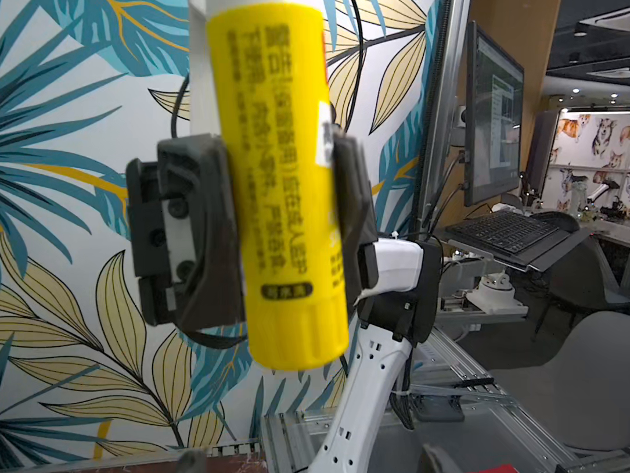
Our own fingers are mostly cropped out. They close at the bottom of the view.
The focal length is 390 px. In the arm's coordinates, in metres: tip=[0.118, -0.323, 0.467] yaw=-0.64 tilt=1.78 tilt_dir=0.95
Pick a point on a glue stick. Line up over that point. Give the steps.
Glue stick: pixel (279, 186)
Going straight down, the gripper lands at: (310, 464)
Error right in the image ~ -0.011 m
Error up in the image ~ -0.004 m
Image right, in the arm's axes = (cos(yaw), sin(yaw)) = (cos(-0.64), sin(-0.64)) = (0.802, -0.597)
Image up, in the arm's axes = (-sin(yaw), cos(yaw)) = (0.597, 0.802)
Move = error right * image right + error up * image up = -0.011 * (0.802, -0.597) + (-0.004) * (0.597, 0.802) = (-0.011, 0.003) m
New position = tip + move = (0.118, -0.323) + (-0.011, 0.003) = (0.107, -0.320) m
Length of the move = sqrt((-0.011)**2 + 0.003**2) = 0.011 m
Lined up to begin with (within 0.02 m)? 0.011 < 0.02, so yes
